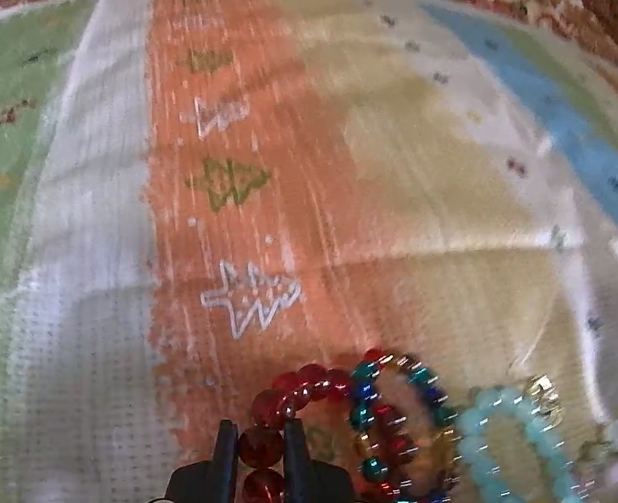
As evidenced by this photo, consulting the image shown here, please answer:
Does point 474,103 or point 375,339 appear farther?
point 474,103

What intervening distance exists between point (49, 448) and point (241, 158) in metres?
0.171

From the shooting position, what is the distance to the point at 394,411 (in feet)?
0.476

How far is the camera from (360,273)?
190 mm

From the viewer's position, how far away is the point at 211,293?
17.1cm

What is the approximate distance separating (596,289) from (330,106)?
8.00 inches

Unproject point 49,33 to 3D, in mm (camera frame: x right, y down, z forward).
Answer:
(-232, -225, 302)

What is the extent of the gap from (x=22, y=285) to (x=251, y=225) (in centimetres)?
11.1

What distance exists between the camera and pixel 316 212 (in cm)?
20.8

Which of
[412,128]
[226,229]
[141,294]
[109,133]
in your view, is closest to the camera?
[141,294]

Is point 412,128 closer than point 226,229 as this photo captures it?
No

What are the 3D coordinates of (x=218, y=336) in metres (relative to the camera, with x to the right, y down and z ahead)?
(-0.036, 0.034, 0.160)

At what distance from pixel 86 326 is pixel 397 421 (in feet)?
0.424

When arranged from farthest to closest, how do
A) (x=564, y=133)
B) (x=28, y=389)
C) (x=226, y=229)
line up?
(x=564, y=133) > (x=226, y=229) > (x=28, y=389)

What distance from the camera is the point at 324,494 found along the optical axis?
7.8cm

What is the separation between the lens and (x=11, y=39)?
29.9 cm

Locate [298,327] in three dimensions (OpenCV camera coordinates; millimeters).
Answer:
(-4, 31, 169)

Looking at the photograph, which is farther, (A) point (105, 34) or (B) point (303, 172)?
(A) point (105, 34)

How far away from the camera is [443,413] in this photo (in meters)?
0.157

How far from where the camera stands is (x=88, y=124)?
0.744ft

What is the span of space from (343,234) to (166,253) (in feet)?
0.274

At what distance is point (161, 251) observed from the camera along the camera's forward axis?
0.179m

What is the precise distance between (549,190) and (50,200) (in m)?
0.311
